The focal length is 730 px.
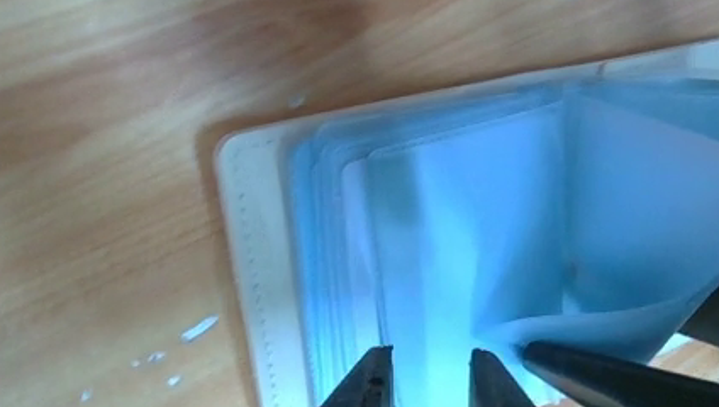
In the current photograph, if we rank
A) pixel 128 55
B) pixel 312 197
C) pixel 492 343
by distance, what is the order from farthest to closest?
1. pixel 492 343
2. pixel 312 197
3. pixel 128 55

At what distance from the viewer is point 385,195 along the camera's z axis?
16.8cm

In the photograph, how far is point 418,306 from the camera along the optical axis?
17.8 centimetres

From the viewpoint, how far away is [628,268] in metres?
0.172

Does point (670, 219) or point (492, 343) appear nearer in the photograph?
point (670, 219)

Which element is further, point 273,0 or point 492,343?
point 492,343

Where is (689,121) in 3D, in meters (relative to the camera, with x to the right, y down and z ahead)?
(0.082, -0.021, 0.177)

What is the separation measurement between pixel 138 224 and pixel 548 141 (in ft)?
0.317

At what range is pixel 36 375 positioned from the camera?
15.1 cm

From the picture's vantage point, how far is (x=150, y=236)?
0.153m

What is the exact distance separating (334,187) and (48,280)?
6.0cm

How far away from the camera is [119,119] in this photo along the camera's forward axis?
0.475 feet

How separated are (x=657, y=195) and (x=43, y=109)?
0.412 ft

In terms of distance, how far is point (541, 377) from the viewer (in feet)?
0.607

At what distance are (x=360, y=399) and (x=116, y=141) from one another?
71mm

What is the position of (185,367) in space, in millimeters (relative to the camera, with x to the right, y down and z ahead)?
(-38, 37, 165)

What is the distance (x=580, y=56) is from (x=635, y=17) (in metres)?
0.020

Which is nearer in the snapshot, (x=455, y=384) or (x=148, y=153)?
(x=148, y=153)

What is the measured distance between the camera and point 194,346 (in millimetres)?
165

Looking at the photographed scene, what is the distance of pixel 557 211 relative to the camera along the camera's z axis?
18.4 cm

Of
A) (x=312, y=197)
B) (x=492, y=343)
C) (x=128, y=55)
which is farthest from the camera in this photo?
(x=492, y=343)

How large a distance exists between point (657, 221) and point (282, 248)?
85 millimetres

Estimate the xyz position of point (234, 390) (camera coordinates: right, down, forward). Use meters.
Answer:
(-0.029, 0.044, 0.173)
